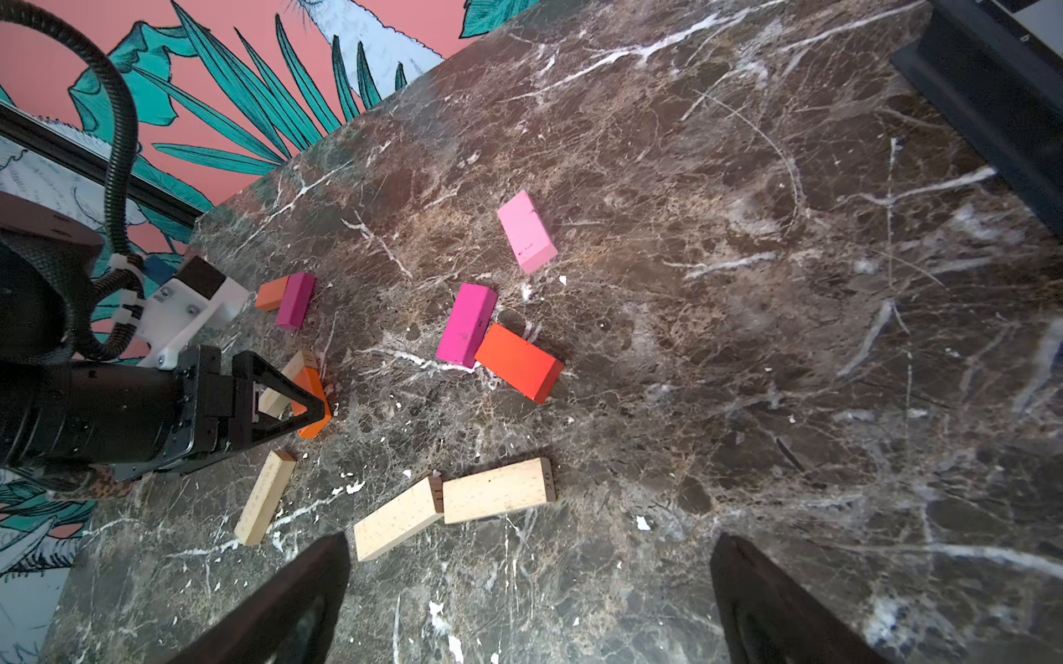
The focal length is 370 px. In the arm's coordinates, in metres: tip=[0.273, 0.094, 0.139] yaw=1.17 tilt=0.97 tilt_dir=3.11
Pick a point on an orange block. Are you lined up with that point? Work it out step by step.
Orange block: at (518, 363)
Spot straight below the gripper: (642, 536)
Gap right in the image ≈ -0.066 m
Gap up in the image ≈ 0.098 m
Image right, in the arm's axes = (cos(yaw), sin(yaw)) = (cos(1.17), sin(1.17)) = (0.390, 0.921)
Image up, in the arm's axes = (-sin(yaw), cos(yaw)) = (-0.921, 0.390)
Move = gap right × image right + gap up × image up = -0.066 × (0.390, 0.921) + 0.098 × (-0.921, 0.390) = (-0.116, -0.023) m
New position = tip + move = (0.273, 0.094) + (-0.116, -0.023) = (0.157, 0.071) m
Distance to move = √((-0.116)² + (-0.023)²) = 0.118 m
Lined up (within 0.02 m)? 0.118 ≥ 0.02, so no
